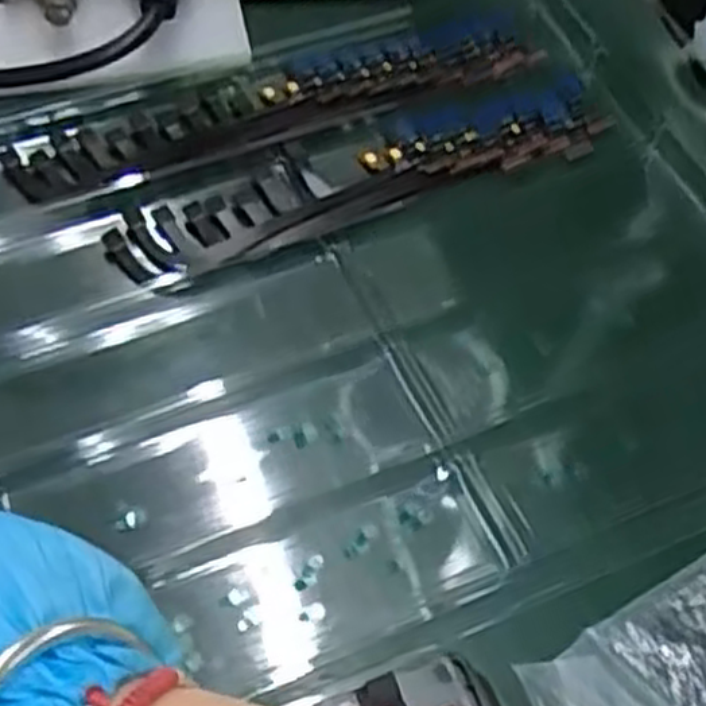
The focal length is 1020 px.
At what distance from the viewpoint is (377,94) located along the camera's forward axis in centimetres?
36.5

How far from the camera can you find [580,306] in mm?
318

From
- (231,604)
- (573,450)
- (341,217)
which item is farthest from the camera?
(341,217)

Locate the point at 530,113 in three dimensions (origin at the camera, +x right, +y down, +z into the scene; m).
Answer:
(0.062, -0.083, 0.365)

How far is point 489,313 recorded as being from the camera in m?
0.31

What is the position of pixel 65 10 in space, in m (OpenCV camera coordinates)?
(-0.096, -0.114, 0.352)

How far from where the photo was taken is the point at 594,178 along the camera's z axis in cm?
35.1

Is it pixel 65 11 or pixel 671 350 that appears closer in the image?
pixel 671 350

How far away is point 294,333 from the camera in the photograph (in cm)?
31.2

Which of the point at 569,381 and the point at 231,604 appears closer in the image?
the point at 231,604

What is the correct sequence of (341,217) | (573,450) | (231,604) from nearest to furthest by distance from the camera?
(231,604), (573,450), (341,217)

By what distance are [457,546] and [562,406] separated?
0.06 meters

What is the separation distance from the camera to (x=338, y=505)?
11.06 inches

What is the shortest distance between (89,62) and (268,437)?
142mm

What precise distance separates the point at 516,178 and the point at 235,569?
16.2cm

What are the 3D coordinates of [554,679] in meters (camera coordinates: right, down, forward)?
(0.048, 0.079, 0.241)

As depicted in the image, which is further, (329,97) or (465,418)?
(329,97)

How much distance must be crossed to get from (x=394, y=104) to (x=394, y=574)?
17.2 centimetres

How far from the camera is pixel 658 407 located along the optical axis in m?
0.30

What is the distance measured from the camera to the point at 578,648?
0.825 feet

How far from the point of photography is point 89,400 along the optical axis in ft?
0.99

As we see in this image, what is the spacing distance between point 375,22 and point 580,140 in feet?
0.29

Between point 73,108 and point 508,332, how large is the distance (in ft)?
0.55
